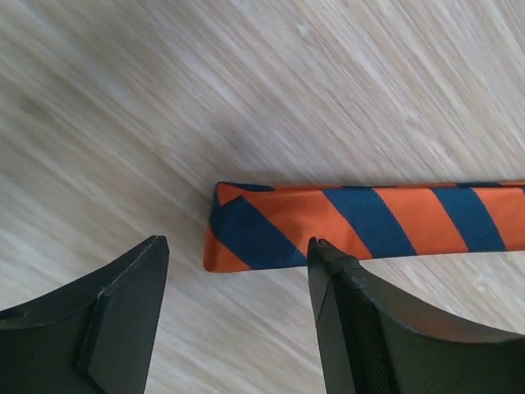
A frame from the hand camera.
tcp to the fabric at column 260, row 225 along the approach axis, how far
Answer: 9 millimeters
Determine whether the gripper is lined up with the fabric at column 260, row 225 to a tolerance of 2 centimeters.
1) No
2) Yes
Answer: 2
